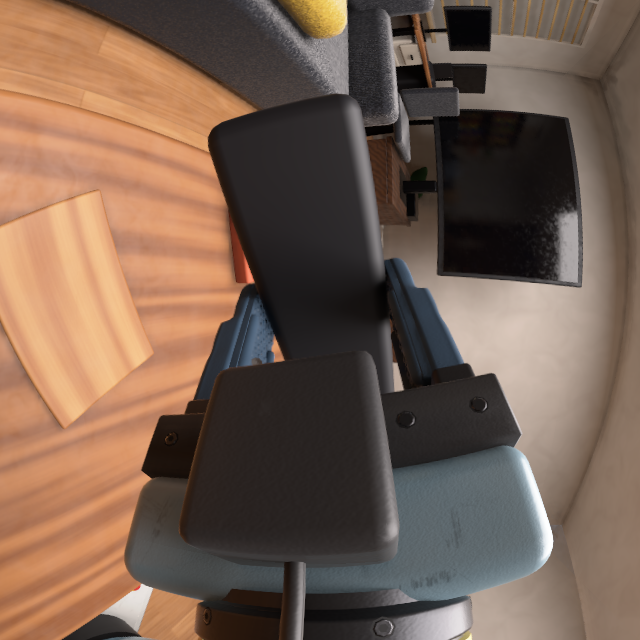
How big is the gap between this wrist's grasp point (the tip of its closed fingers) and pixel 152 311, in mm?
306

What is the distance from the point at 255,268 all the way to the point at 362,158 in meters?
0.06

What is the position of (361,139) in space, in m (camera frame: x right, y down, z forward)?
(0.015, -0.065, 0.099)

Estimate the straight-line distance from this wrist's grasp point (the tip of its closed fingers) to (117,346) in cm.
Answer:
29.1

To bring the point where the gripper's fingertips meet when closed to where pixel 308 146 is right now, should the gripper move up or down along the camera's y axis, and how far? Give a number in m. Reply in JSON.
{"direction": "up", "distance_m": 0.048}

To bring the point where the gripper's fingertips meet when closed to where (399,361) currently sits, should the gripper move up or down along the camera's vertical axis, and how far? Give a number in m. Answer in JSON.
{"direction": "down", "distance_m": 0.031}

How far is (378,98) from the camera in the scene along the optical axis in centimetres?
118.1

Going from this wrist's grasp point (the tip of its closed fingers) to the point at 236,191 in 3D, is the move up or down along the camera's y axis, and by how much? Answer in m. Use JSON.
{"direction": "up", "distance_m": 0.035}

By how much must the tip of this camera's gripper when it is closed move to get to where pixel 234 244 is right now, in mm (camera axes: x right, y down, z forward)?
(-146, -113, 339)

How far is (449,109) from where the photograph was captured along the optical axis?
1867 millimetres

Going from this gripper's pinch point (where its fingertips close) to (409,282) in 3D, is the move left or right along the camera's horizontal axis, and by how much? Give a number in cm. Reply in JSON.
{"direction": "right", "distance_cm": 3.5}

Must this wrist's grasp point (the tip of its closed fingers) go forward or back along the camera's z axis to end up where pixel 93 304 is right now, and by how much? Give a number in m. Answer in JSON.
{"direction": "forward", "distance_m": 0.121}

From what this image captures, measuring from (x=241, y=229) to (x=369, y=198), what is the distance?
2.05 inches

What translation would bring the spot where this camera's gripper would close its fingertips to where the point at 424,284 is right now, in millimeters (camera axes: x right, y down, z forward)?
(1095, -359, 2967)

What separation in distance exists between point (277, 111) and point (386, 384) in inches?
5.88

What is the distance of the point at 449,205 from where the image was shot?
7.066ft

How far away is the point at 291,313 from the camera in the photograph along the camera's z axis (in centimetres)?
14.3

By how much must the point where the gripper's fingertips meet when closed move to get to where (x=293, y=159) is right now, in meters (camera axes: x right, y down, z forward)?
(-0.012, -0.044, -0.057)

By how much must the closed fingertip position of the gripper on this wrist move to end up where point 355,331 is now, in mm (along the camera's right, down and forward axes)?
(14, 19, -8)

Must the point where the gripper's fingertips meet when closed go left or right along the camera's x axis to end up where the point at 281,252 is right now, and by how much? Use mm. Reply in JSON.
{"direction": "left", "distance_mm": 19}
